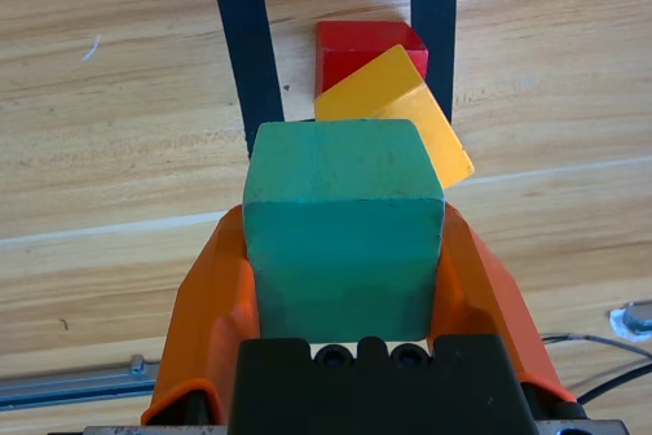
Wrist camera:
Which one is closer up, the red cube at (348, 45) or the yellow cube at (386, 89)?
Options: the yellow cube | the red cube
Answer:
the yellow cube
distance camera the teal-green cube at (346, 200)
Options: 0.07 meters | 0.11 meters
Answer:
0.11 meters
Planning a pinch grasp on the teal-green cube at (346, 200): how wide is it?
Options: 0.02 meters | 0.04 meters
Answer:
0.04 meters
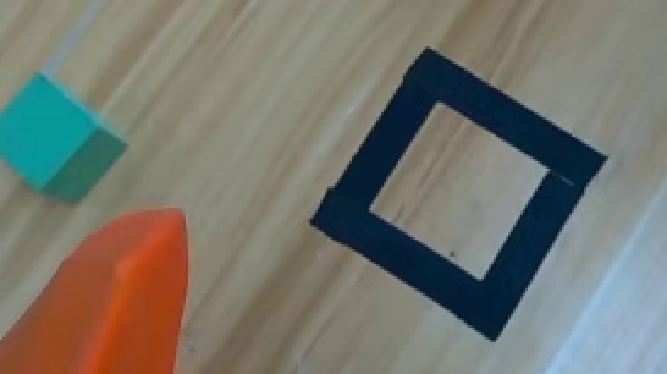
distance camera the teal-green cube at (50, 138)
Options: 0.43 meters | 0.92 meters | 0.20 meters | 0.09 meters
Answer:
0.43 meters
